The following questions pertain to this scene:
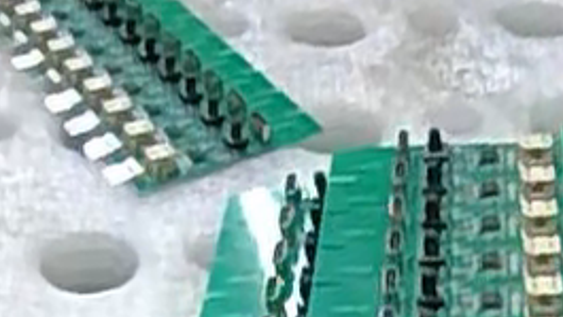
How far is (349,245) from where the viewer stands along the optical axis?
0.340 metres

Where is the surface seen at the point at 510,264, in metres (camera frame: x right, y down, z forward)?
(0.052, 0.024, 0.326)

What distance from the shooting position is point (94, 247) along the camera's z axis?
375 mm

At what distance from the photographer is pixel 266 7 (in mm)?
487

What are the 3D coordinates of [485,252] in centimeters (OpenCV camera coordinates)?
(4.7, 2.2, 33.1)

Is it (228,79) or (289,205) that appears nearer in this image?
(289,205)

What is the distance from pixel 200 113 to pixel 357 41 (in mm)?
68

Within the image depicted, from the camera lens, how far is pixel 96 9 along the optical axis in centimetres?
47.0

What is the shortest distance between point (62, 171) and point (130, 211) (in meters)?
0.027

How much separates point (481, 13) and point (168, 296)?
0.178 m

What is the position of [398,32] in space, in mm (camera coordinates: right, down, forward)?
(39, -42, 468)

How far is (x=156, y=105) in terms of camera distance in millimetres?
428

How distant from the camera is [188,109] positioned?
42.5 cm

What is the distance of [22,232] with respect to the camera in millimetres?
378

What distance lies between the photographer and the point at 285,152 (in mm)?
403

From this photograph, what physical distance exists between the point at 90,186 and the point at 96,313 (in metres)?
0.053

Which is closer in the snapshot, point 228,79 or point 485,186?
point 485,186

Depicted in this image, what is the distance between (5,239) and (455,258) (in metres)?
0.124

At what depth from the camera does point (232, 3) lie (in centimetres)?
48.8

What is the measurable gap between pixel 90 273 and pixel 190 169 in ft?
0.162
